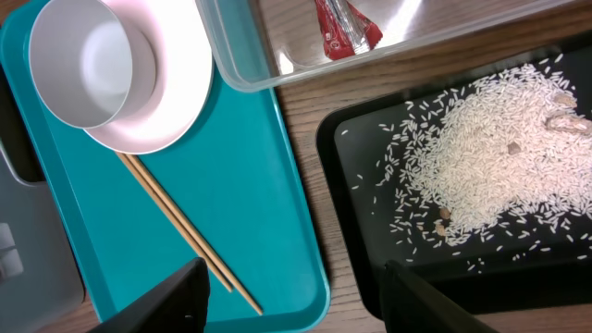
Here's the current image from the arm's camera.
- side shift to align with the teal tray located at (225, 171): left by 7.2 centimeters
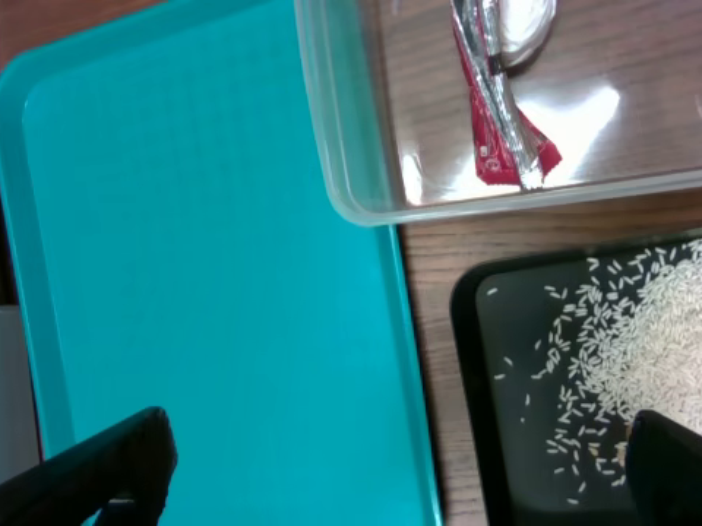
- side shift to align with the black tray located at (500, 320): right by 6.1 centimeters
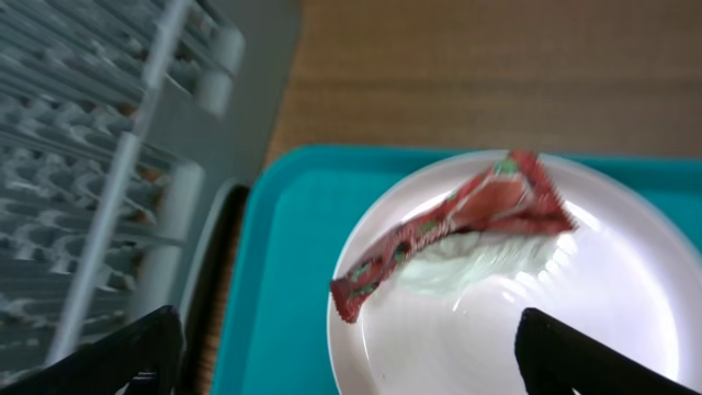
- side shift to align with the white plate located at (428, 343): right by 4.6 centimeters
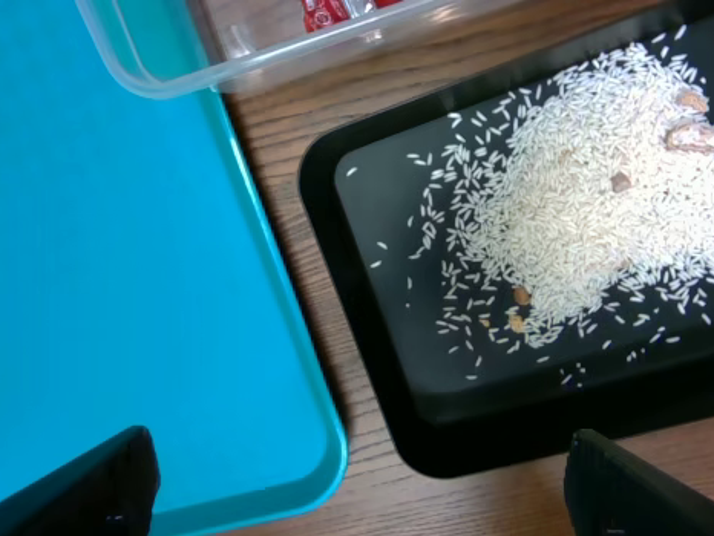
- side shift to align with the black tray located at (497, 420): right by 7.9 centimeters
